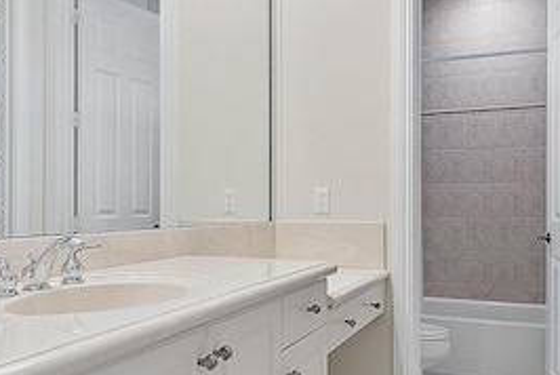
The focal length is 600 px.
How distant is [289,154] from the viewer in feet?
8.43

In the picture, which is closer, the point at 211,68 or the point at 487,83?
the point at 211,68

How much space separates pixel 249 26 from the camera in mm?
2500

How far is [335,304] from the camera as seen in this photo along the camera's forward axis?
5.97 feet

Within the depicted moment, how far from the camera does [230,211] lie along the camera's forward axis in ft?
7.75

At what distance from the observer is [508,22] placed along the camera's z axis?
3786mm

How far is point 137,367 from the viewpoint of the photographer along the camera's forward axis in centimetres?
88

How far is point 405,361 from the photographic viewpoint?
2.40 meters

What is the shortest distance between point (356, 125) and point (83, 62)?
45.7 inches

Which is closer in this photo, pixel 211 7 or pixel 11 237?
pixel 11 237

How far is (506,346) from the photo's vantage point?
3296mm

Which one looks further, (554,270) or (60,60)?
(554,270)

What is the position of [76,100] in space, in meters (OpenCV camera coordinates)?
(-0.57, -0.24, 1.66)

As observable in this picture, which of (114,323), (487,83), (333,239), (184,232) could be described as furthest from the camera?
(487,83)

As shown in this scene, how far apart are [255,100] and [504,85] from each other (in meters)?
1.94

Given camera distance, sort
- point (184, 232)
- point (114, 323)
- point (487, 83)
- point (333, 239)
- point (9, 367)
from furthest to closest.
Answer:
point (487, 83)
point (333, 239)
point (184, 232)
point (114, 323)
point (9, 367)

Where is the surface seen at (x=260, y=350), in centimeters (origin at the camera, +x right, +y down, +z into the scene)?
(-5, 35, 129)

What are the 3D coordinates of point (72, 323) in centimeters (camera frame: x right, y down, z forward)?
(-31, 20, 88)

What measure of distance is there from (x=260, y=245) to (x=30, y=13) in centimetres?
128

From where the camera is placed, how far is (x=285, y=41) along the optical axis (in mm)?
2606

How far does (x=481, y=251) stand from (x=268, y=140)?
6.01ft

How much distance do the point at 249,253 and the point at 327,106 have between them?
2.27 feet

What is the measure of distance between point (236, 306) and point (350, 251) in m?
1.36
